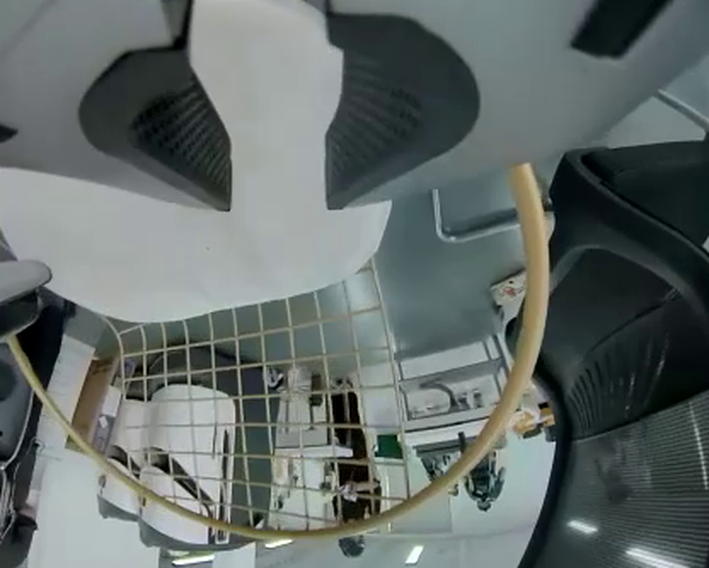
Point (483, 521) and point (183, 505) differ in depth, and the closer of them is point (183, 505).
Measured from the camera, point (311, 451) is 1639 millimeters away.
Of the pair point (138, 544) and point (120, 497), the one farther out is point (138, 544).
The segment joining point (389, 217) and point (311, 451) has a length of 1697 millimeters.
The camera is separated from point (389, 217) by 815 millimeters.
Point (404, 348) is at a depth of 1535 millimeters.
